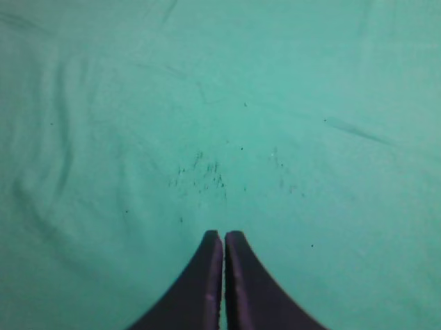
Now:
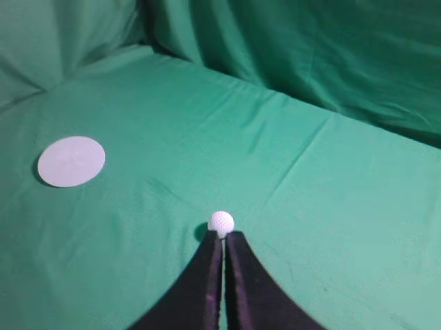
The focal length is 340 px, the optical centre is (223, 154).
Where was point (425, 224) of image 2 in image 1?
[361, 16]
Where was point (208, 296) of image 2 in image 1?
on the gripper
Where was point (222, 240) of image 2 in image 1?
on the gripper
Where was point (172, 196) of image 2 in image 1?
[37, 36]
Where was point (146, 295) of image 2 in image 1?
[15, 156]
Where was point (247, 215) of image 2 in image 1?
[143, 43]
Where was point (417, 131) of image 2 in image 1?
out of view
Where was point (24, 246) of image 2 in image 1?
out of view
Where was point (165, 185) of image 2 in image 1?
[26, 22]
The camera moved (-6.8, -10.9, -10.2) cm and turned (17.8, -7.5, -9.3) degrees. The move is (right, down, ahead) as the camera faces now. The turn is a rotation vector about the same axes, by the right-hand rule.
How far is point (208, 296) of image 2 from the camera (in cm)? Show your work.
Same point in image 1: it moves with the camera, so can't triangulate
Estimated depth ≈ 7.6 cm
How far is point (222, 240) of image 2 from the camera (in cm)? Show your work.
Same point in image 1: it moves with the camera, so can't triangulate
Estimated depth ≈ 10.8 cm
